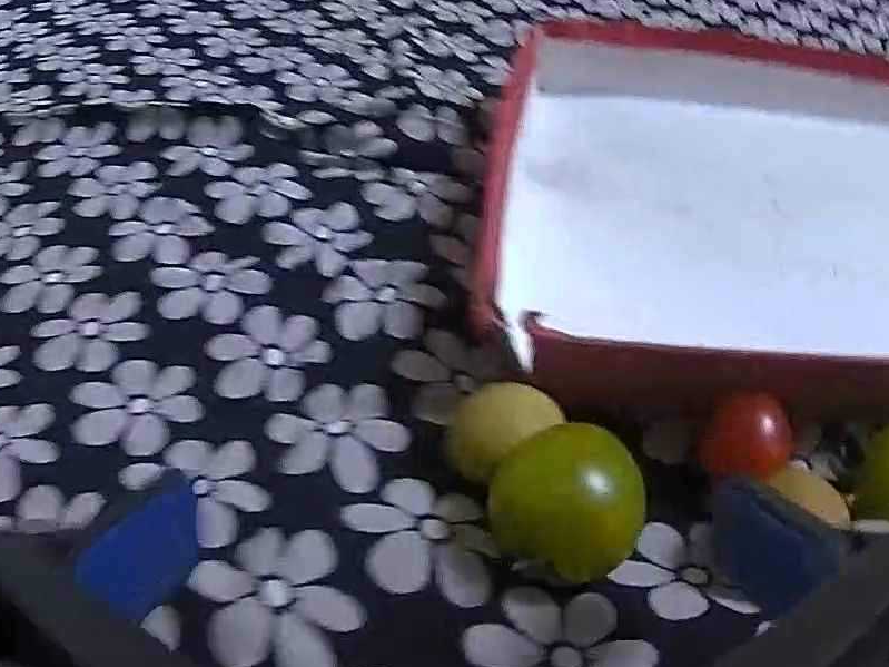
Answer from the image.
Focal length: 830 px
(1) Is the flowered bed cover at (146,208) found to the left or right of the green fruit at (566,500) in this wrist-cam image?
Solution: left
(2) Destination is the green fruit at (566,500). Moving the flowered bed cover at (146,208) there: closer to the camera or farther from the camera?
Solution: closer
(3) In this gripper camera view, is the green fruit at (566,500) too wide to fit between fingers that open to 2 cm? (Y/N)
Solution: Y
